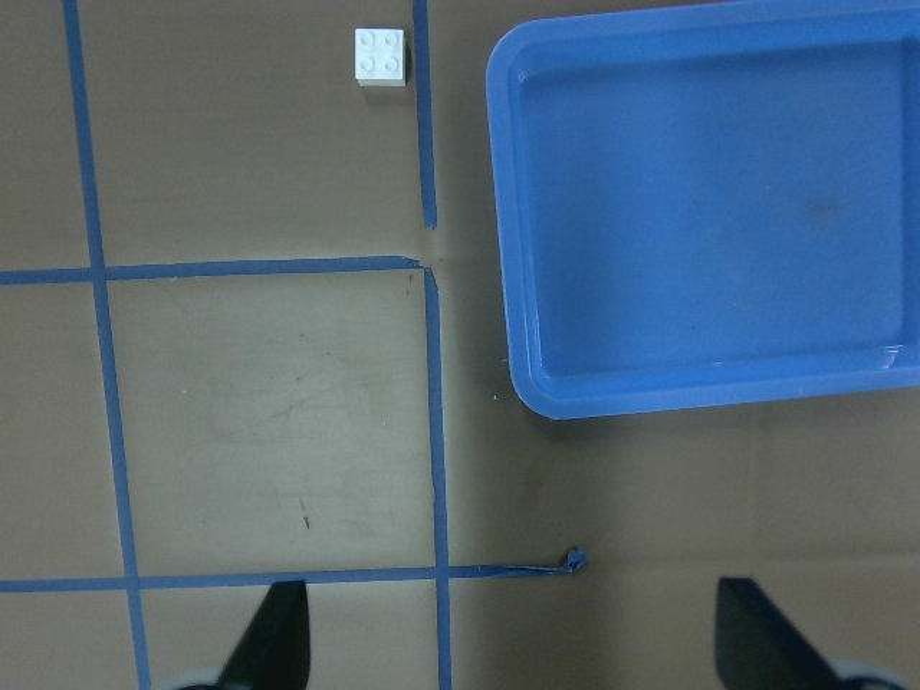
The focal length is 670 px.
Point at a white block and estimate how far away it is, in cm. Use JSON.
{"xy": [378, 46], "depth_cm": 44.4}
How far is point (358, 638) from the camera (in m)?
0.523
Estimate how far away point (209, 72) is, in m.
0.465
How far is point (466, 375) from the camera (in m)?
0.495
